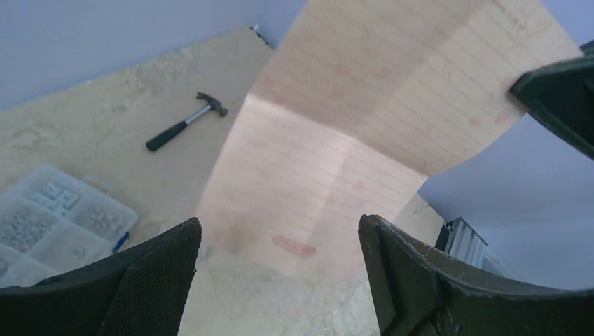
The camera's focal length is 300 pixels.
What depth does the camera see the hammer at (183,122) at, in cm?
53.6

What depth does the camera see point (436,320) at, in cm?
7.4

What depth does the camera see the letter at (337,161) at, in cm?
19.5

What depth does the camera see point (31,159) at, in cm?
41.1

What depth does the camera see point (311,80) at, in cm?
16.1

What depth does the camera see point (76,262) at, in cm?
34.4

